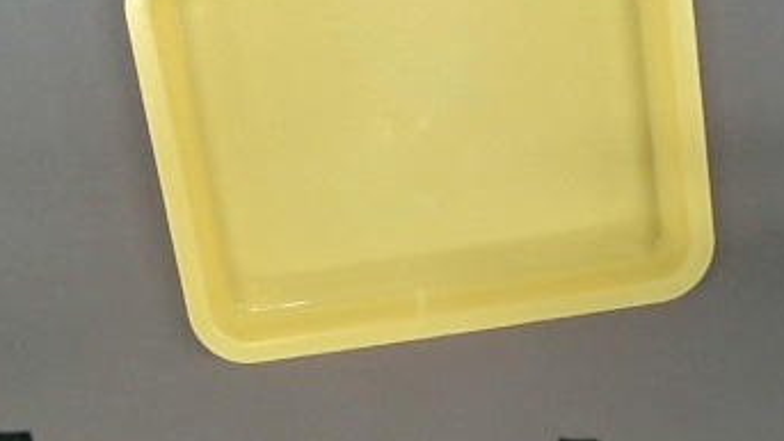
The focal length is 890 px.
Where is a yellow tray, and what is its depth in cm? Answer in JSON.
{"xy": [428, 117], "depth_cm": 56.2}
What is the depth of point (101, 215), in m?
0.579
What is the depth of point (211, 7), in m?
0.552
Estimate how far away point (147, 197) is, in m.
0.575
